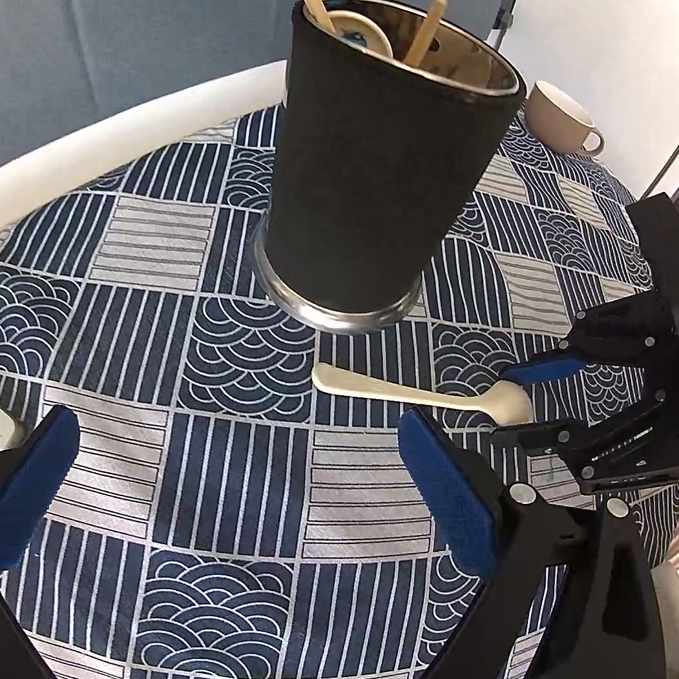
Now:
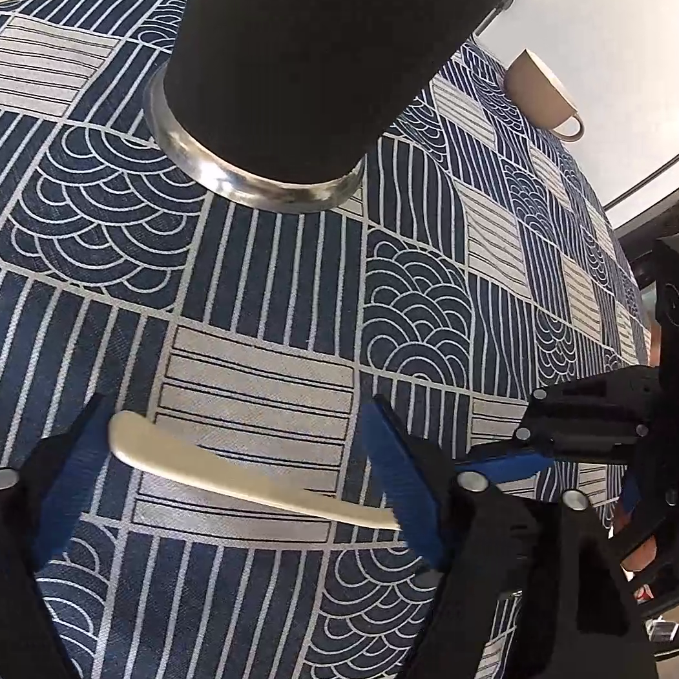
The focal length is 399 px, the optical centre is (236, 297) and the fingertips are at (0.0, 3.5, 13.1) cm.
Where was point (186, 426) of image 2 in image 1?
[330, 492]
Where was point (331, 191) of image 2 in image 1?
[400, 305]
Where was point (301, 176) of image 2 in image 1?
[378, 305]
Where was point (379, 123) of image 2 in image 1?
[429, 250]
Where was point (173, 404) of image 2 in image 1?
[320, 480]
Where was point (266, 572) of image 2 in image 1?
[390, 577]
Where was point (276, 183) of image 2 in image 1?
[362, 314]
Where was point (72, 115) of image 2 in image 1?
[203, 287]
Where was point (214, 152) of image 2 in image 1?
[315, 303]
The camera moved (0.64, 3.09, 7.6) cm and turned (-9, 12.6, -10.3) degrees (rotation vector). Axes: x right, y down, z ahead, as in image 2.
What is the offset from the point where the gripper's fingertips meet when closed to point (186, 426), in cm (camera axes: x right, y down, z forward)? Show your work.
Same point in image 1: (330, 492)
Lens distortion: too large to triangulate
Estimated depth: about 12.7 cm
Right of the camera: about -1.7 cm
Down from the camera: about 4.3 cm
From the fingertips = (right, down, depth) - fingertips = (-1.7, 4.3, 12.7) - (0.0, 3.5, 13.1) = (-1.7, 0.8, -0.4) cm
Between the fingers? yes
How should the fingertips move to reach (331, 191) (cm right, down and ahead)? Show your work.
Same point in image 1: (400, 305)
Lens distortion: too large to triangulate
Estimated depth: about 17.7 cm
Right of the camera: about 4.4 cm
Down from the camera: about -4.9 cm
From the fingertips = (right, down, depth) - fingertips = (4.4, -4.9, 17.7) - (0.0, 3.5, 13.1) = (4.4, -8.4, 4.6) cm
Between the fingers? no
